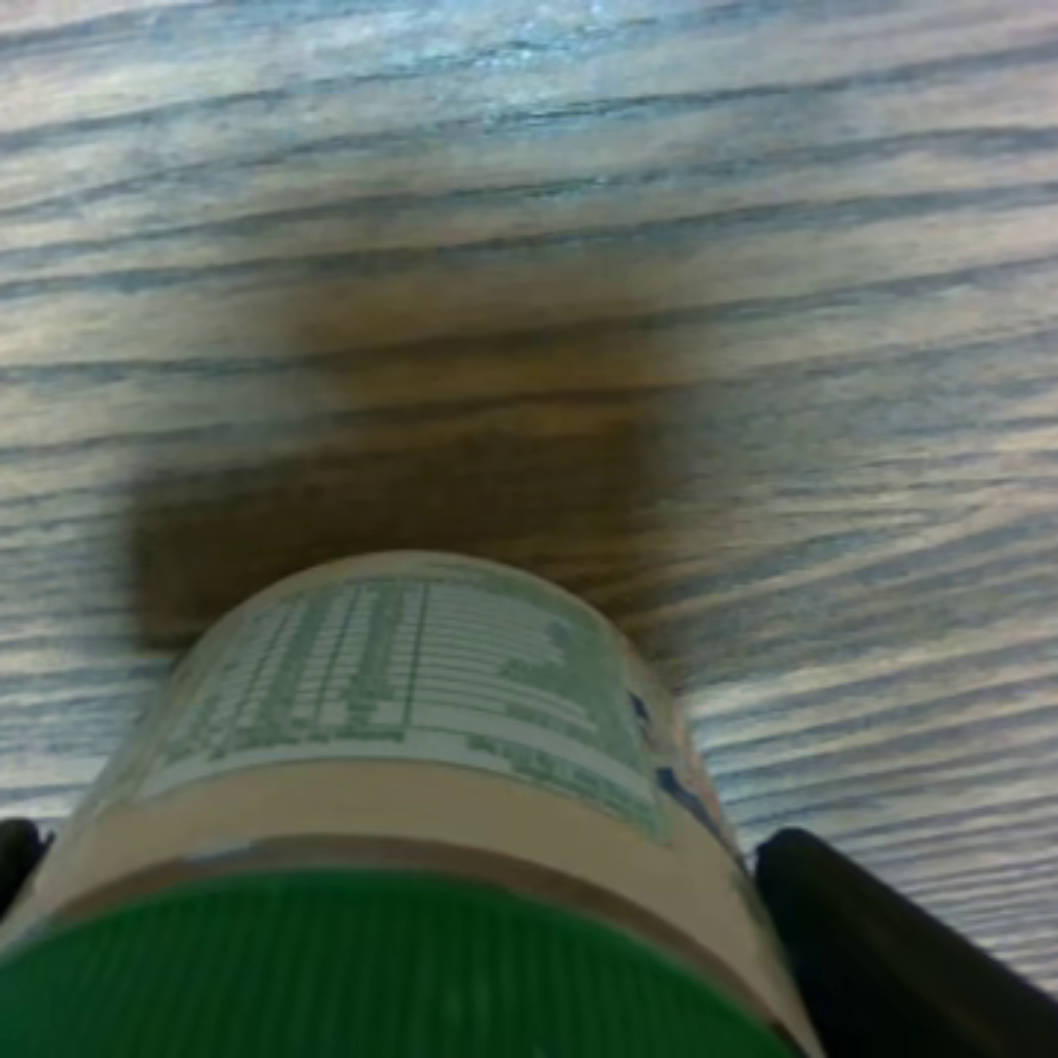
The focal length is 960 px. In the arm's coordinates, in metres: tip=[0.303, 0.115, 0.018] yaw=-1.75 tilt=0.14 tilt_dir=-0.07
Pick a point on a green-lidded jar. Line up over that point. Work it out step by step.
Green-lidded jar: pixel (395, 856)
Going straight down, the gripper lands at: (432, 741)
Gap right in the picture: about -0.001 m
Gap up in the picture: about 0.022 m (measured in the arm's xy plane; from this camera angle, the point appears below the landing spot)
Picture right, in the arm's axes = (cos(yaw), sin(yaw)) = (cos(-1.75), sin(-1.75)) = (-0.178, -0.984)
Picture up, in the arm's axes = (-sin(yaw), cos(yaw)) = (0.984, -0.178)
Move = gap right * picture right + gap up * picture up = -0.001 * (-0.178, -0.984) + 0.022 * (0.984, -0.178) = (0.022, -0.003) m
Goal = tip + move = (0.303, 0.115) + (0.022, -0.003) = (0.325, 0.112) m
Distance to move = sqrt(0.022^2 + (-0.003)^2) = 0.022 m
Lined up to begin with (within 0.02 m)? 0.022 >= 0.02, so no
